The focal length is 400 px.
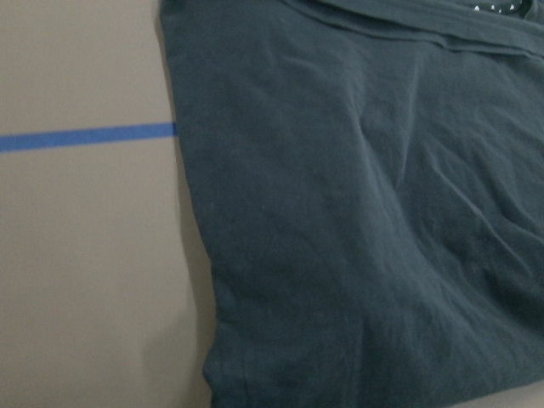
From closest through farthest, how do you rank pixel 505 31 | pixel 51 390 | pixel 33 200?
pixel 51 390 → pixel 33 200 → pixel 505 31

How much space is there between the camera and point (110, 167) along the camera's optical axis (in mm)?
214

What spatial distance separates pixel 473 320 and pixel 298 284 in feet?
0.377

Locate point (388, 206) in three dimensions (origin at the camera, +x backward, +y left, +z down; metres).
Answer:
(-0.252, -0.074, 0.000)

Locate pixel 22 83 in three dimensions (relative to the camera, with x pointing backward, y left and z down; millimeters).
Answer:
(-218, 138, -68)

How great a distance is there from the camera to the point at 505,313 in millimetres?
247

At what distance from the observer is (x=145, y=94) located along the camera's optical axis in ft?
0.783

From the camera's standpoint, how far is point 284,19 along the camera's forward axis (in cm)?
29.2

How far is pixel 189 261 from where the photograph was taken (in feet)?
0.677

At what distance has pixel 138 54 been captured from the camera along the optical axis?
0.248 m

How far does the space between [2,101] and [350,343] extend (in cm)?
22.5

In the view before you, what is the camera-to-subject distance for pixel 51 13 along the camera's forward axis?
9.50 inches

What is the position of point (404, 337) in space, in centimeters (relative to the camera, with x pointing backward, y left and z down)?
(-21.2, -7.1, 7.0)

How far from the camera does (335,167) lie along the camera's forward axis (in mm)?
241

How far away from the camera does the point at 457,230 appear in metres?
0.262

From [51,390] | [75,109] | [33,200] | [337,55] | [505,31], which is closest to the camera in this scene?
[51,390]

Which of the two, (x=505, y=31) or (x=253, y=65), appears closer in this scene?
(x=253, y=65)

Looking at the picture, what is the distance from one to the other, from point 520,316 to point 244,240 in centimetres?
18.4

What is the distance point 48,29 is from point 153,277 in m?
0.165

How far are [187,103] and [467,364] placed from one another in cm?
22.5

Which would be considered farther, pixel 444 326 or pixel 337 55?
pixel 337 55

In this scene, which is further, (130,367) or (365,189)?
(365,189)

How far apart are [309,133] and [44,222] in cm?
15.7
